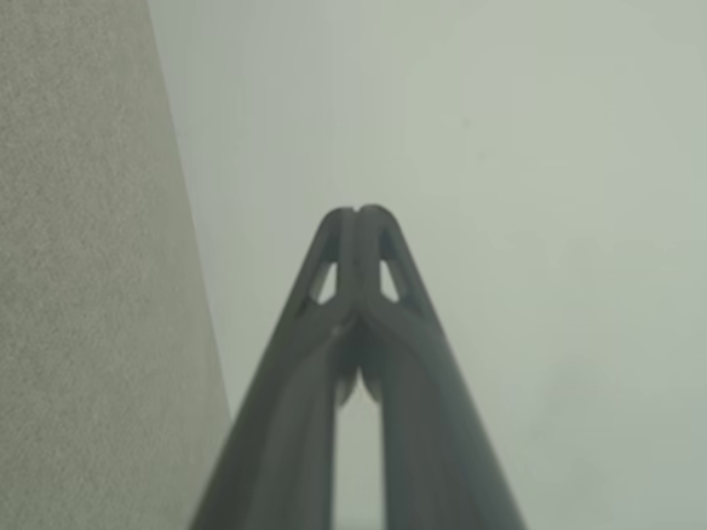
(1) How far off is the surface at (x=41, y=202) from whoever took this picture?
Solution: 24.4 centimeters
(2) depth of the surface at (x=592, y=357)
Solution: 62.1 centimeters
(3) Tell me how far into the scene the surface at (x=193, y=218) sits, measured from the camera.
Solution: 45.9 centimeters
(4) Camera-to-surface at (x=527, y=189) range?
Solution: 49.0 centimeters
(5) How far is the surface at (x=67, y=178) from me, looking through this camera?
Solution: 26.0 centimeters
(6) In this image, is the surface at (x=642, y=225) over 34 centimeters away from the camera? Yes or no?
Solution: yes
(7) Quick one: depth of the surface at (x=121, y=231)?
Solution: 31.6 centimeters
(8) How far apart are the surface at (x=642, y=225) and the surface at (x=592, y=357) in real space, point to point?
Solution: 17.9 centimeters
